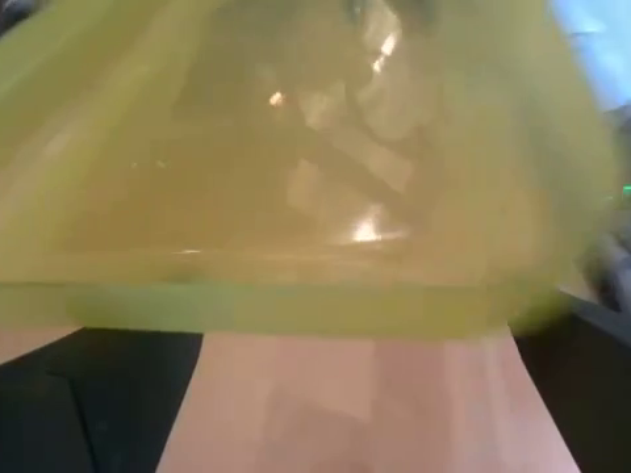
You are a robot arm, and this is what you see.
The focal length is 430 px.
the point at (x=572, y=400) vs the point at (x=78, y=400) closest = point at (x=78, y=400)
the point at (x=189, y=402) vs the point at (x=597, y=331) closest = point at (x=597, y=331)
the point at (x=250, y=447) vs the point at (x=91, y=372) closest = point at (x=91, y=372)
